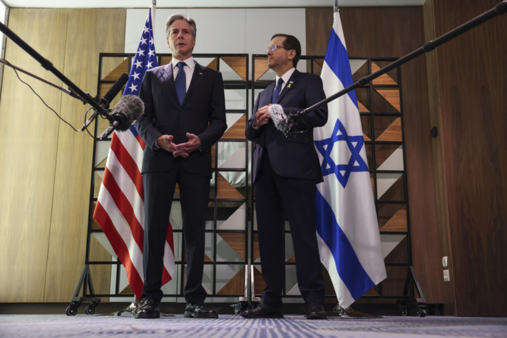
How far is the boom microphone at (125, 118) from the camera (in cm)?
161.1
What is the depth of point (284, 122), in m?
2.184
